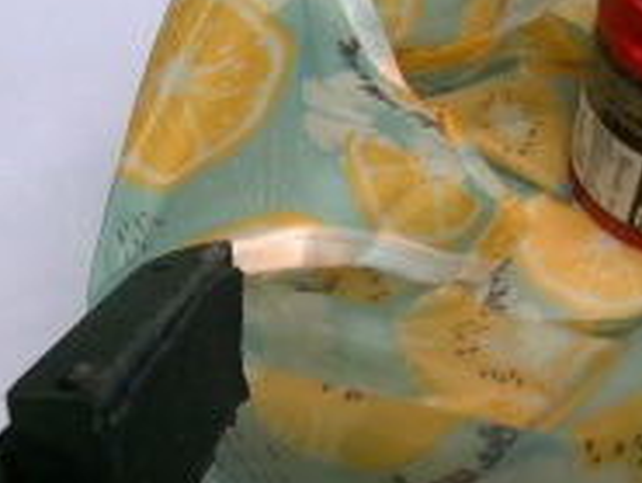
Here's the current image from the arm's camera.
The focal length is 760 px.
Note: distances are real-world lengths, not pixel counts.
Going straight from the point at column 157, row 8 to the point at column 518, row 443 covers 243mm.
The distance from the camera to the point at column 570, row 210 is 215mm.
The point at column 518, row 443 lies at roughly 108mm from the camera.
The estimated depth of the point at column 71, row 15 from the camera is 304mm.
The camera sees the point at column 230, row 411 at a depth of 94mm.
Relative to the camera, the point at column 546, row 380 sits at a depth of 151mm.
